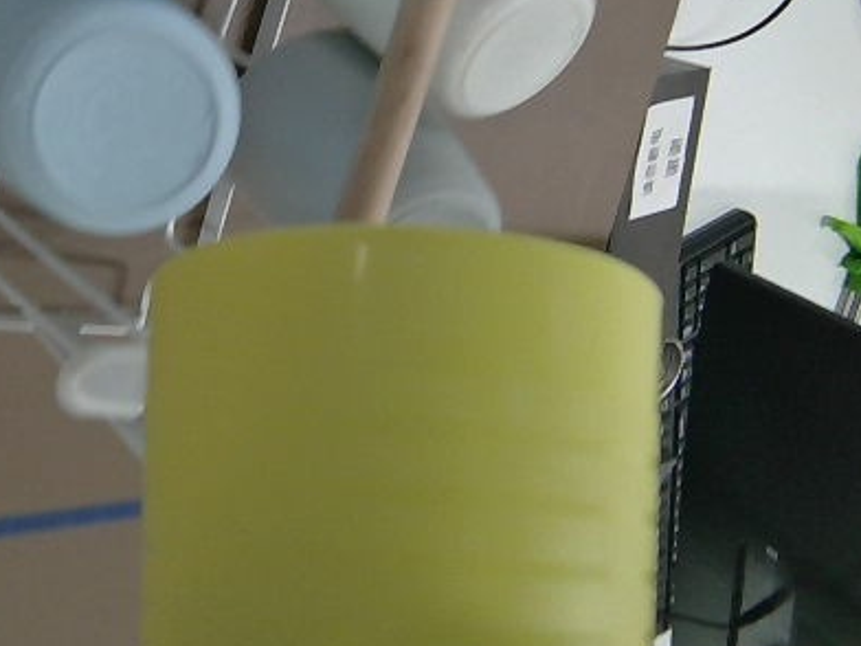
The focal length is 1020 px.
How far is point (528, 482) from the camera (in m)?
0.108
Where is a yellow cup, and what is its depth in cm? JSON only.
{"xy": [403, 420], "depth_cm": 10.7}
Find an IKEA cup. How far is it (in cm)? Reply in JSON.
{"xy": [75, 80], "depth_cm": 22.5}
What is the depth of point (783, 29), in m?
0.826
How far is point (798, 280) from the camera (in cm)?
96.9
